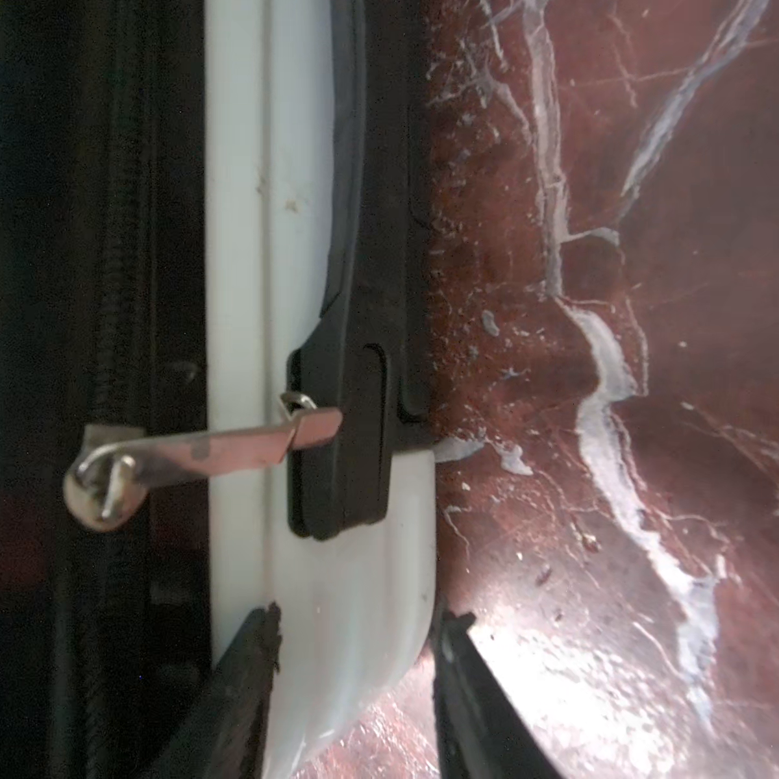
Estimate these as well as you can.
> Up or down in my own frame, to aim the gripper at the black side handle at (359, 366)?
up
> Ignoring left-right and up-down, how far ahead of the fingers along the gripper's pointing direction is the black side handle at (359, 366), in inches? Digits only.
1.5
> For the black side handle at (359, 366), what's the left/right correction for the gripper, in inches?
0.1 right
